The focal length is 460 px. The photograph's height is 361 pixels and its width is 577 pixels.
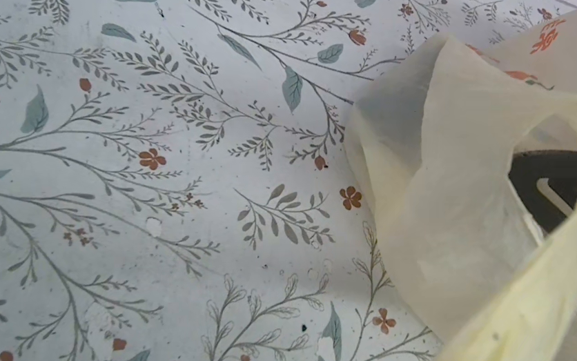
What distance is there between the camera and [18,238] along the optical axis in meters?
0.253

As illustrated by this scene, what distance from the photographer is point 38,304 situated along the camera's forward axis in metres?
0.239

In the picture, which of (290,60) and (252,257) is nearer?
(252,257)

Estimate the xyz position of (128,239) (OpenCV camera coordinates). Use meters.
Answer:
(-0.085, 0.031, 0.264)

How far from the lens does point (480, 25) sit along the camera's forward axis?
0.432m

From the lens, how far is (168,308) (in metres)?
0.250

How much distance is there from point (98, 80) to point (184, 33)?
69 mm

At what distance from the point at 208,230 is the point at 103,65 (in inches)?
4.90

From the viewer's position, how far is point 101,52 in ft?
1.048

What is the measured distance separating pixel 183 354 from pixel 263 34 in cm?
22.4

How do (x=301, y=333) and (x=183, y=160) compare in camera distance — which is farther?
(x=183, y=160)

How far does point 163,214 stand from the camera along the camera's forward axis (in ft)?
0.900

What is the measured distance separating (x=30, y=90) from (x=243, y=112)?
12.3 cm

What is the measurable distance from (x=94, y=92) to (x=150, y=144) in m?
0.047

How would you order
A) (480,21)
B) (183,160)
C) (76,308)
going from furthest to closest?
(480,21) → (183,160) → (76,308)

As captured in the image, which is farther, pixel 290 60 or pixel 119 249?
pixel 290 60

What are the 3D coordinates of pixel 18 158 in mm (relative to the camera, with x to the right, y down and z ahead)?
(-144, -11, 274)

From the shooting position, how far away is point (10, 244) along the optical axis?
0.823ft

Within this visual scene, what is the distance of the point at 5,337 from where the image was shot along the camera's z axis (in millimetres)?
230

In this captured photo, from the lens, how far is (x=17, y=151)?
276mm

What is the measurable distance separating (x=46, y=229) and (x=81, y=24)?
13.9 cm

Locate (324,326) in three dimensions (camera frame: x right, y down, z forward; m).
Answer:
(0.021, 0.078, 0.261)

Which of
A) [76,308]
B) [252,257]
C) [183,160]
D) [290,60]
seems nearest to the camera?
[76,308]
